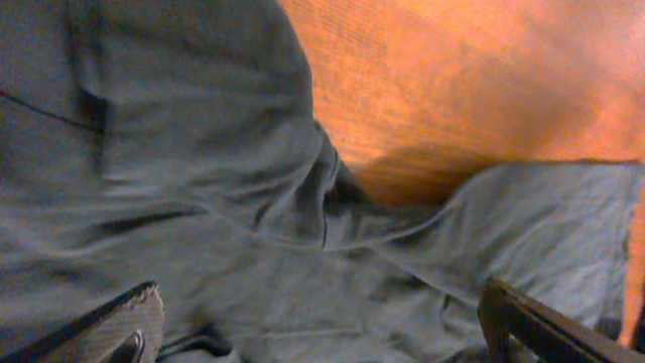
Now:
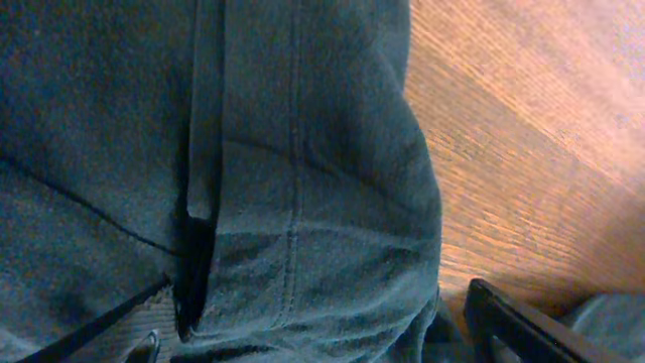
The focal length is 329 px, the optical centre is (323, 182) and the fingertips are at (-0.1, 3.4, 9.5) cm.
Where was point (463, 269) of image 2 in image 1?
[365, 145]
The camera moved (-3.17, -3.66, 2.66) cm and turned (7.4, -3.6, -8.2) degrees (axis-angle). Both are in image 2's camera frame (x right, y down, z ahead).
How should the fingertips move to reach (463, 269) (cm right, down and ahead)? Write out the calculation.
In image 1: (365, 145)
Lens distortion: small
Corrected for the turn = (365, 145) rotated by (-7.4, 3.6, 8.2) degrees = (388, 195)
Parallax in x = 388 − 463 = -75 px
Pixels from centre = 388 − 323 = 65 px
Depth = (focal length × move right − pixels from centre × move ahead) / parallax = (329 × (-3.17) − 65 × 2.66) / (-75) = (-1042.93 − 172.9) / (-75) = -1215.83 / (-75) = 16.2 cm
Right of the camera = (x − centre x) × depth / focal length = (463 − 323) × 16.2 / 329 = 6.9 cm
Down from the camera = (y − centre y) × depth / focal length = (269 − 182) × 16.2 / 329 = 4.3 cm
From the fingertips = (right, down, depth) − fingertips = (6.9, 4.3, 16.2) − (-0.1, 3.4, 9.5) = (7.0, 0.9, 6.7) cm
If I closed now, would that point be between the fingertips? no
